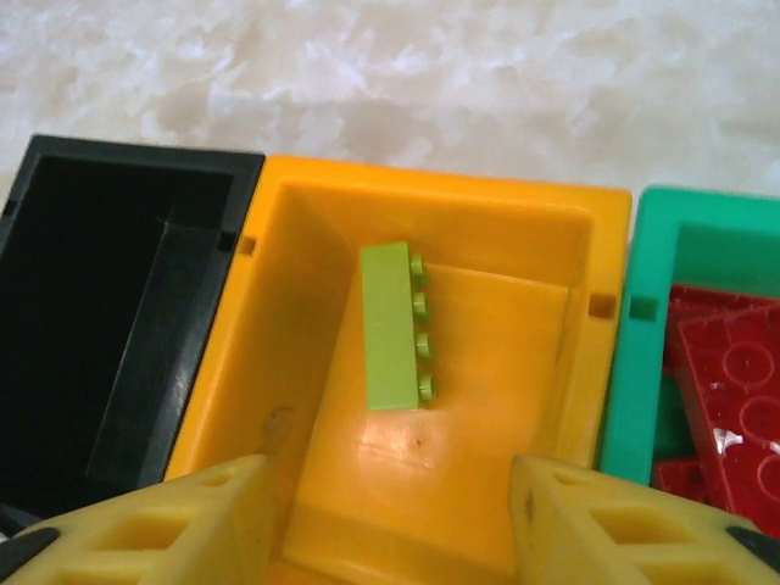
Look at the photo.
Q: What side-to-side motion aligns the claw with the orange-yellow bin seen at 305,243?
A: It's 3.3 cm left.
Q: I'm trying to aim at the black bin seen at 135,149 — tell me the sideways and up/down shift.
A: Adjust 10.2 cm left and 4.3 cm up.
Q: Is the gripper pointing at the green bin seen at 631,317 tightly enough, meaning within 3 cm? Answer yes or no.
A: No.
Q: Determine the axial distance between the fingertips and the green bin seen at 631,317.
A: 4.0 cm more.
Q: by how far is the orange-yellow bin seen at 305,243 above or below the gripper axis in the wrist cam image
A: Should be 1.0 cm up.
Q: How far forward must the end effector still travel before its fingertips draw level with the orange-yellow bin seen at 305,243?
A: 10.8 cm ahead.
